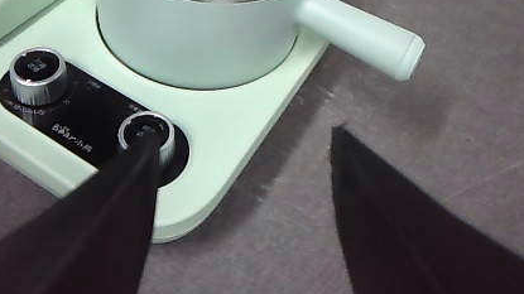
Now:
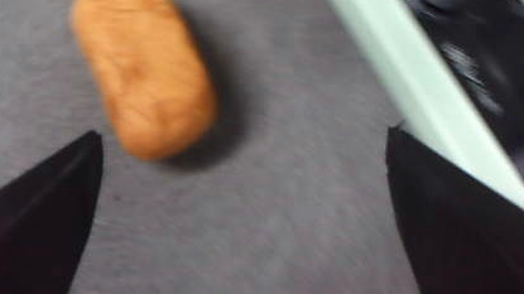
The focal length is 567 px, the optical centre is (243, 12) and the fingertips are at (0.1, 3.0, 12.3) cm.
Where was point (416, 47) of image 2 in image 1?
[38, 140]
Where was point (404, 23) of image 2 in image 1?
[25, 128]
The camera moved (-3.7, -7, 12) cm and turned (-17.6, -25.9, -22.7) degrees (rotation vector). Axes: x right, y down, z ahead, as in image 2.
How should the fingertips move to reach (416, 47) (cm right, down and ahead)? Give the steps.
Match in image 1: (38, 140)
Lens distortion: small
With the camera's turn undone = (38, 140) rotated by (17.6, 25.9, 22.7) degrees = (302, -71)
Parallax in y = -71 - 47 = -118 px
Pixels from centre = -71 - 12 = -83 px
Depth = (focal length * move down - pixels from centre * move ahead) / parallax = (567 * (-7) - (-83) * 12) / (-118) = (-3969 - (-996)) / (-118) = -2973 / (-118) = 25.2 cm
Right of the camera = (x - centre x) * depth / focal length = (416 - 243) * 25.2 / 567 = 7.7 cm
Down from the camera = (y - centre y) * depth / focal length = (47 - 12) * 25.2 / 567 = 1.6 cm
Offset = (right, down, depth) - fingertips = (7.7, 1.6, 25.2) - (0.1, 3.0, 12.3) = (7.6, -1.4, 12.9) cm
Is that point where the fingertips would close? no
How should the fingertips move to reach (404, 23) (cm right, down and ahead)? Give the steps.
Match in image 1: (25, 128)
Lens distortion: small
With the camera's turn undone = (25, 128) rotated by (17.6, 25.9, 22.7) degrees = (295, -86)
Parallax in x = 295 - 404 = -109 px
Pixels from centre = 295 - 243 = 52 px
Depth = (focal length * move right - pixels from centre * move ahead) / parallax = (567 * (-3.7) - 52 * 12) / (-109) = (-2097.9 - 624) / (-109) = -2721.9 / (-109) = 25.0 cm
Right of the camera = (x - centre x) * depth / focal length = (404 - 243) * 25.0 / 567 = 7.1 cm
Down from the camera = (y - centre y) * depth / focal length = (23 - 12) * 25.0 / 567 = 0.5 cm
Offset = (right, down, depth) - fingertips = (7.1, 0.5, 25.0) - (0.1, 3.0, 12.3) = (7.0, -2.5, 12.7) cm
Is that point where the fingertips would close? no
